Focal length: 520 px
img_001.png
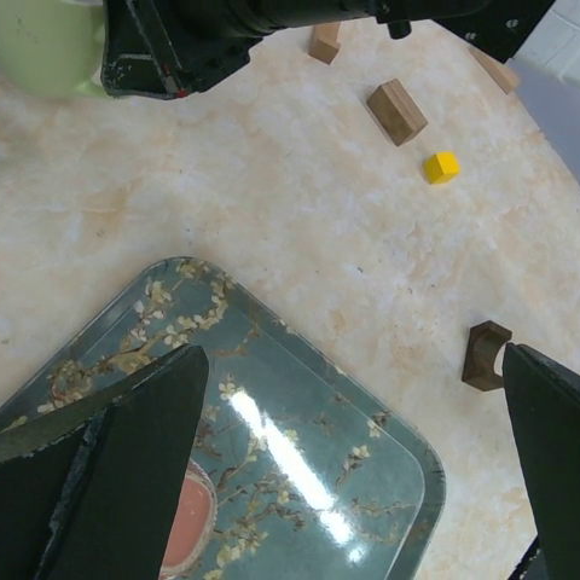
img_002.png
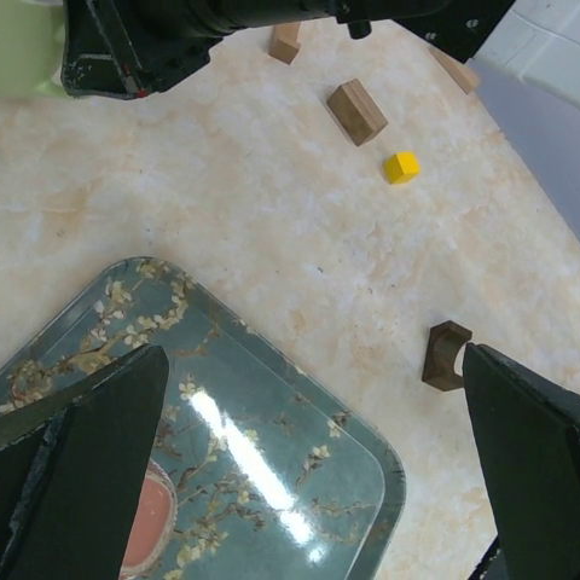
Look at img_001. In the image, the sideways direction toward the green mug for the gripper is left.
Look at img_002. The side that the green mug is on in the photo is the left.
